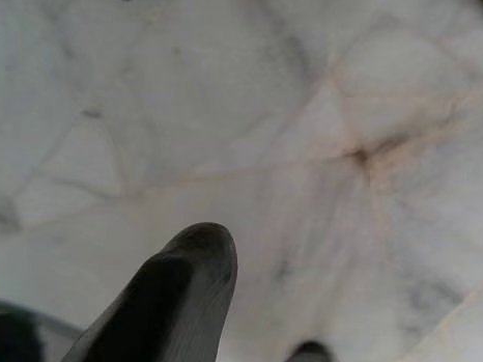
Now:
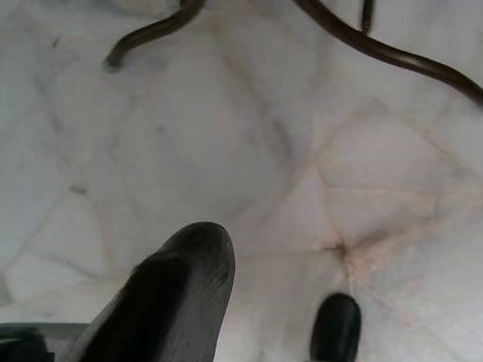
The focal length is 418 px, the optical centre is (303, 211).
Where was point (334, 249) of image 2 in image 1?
[354, 155]
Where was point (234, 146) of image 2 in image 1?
[250, 63]
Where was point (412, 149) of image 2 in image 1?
[426, 58]
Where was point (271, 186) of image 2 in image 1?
[288, 98]
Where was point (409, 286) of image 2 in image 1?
[430, 186]
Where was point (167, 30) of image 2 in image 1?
out of view
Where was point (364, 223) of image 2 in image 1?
[382, 128]
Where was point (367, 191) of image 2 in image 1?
[384, 98]
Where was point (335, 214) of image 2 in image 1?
[353, 121]
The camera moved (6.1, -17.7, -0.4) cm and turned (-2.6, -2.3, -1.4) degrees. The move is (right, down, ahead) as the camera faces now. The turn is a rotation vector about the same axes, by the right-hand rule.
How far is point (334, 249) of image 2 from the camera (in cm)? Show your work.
In image 1: (354, 155)
Lens distortion: small
With the camera's turn undone = (354, 155) rotated by (2.6, 2.3, 1.4) degrees = (373, 137)
Shift in y = 137 - 249 = -112 px
Pixels from centre = 137 - 211 = -74 px
Depth = (focal length * move down - pixels from centre * move ahead) / shift = (418 * (-17.7) - (-74) * (-0.4)) / (-112) = (-7398.6 - 29.6) / (-112) = -7428.2 / (-112) = 66.3 cm
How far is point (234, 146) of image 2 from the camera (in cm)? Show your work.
In image 1: (250, 63)
Lens distortion: small
With the camera's turn undone = (250, 63) rotated by (2.6, 2.3, 1.4) degrees = (270, 41)
Shift in y = 41 - 146 = -105 px
Pixels from centre = 41 - 211 = -170 px
Depth = (focal length * move down - pixels from centre * move ahead) / shift = (418 * (-17.7) - (-170) * (-0.4)) / (-105) = (-7398.6 - 68) / (-105) = -7466.6 / (-105) = 71.1 cm
